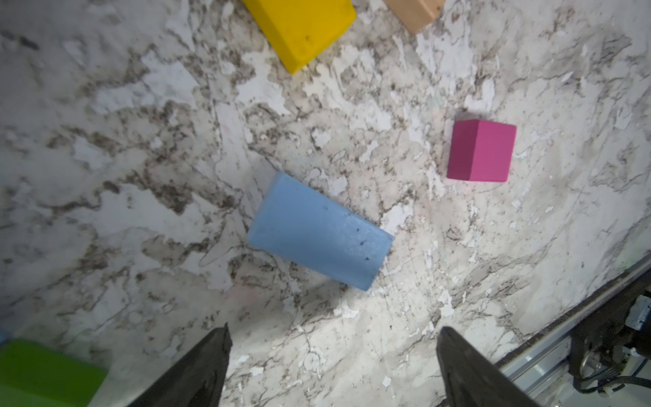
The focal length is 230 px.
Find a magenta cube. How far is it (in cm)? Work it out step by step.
Position in the image: (482, 139)
Edge pixels: (451, 147), (511, 155)
Span in pixels = sqrt((511 - 451)^2 + (155 - 147)^2) = 61 px
Physical span ≈ 3.3 cm
Depth = focal length * physical span / span in pixels = 230 * 3.3 / 61 = 12.4 cm
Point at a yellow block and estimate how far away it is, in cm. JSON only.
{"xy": [301, 26], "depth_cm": 8.0}
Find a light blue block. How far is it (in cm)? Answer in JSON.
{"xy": [303, 228], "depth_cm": 9.4}
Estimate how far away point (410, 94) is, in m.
0.118
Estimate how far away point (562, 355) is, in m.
0.224
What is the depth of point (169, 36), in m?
0.079
